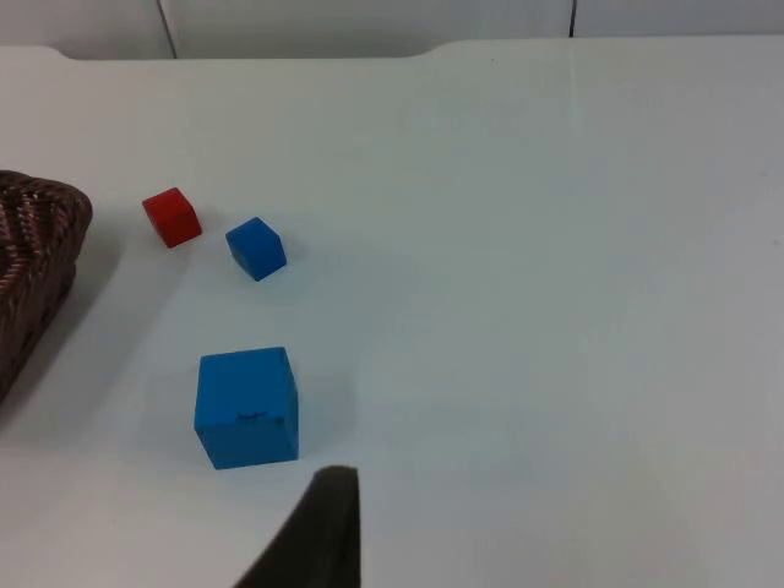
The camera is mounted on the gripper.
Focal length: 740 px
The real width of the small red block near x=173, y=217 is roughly 1.3 inches.
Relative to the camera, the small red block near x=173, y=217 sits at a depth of 21.8 inches.
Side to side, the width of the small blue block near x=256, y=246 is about 1.4 inches.
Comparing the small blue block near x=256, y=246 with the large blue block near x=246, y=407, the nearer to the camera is the large blue block.
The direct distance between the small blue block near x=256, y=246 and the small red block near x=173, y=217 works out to 3.0 inches.
